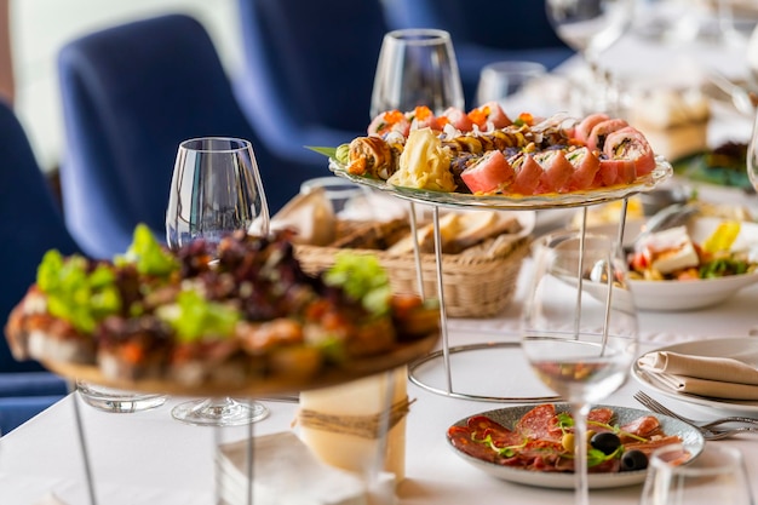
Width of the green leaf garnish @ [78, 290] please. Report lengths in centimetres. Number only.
5.9

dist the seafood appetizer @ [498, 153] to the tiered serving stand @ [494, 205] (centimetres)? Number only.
5.0

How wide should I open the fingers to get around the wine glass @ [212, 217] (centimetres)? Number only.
8.4

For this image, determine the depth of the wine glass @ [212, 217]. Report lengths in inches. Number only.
61.5

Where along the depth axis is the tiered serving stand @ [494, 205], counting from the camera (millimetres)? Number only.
1544

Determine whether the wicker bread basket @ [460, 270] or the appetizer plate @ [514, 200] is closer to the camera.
appetizer plate

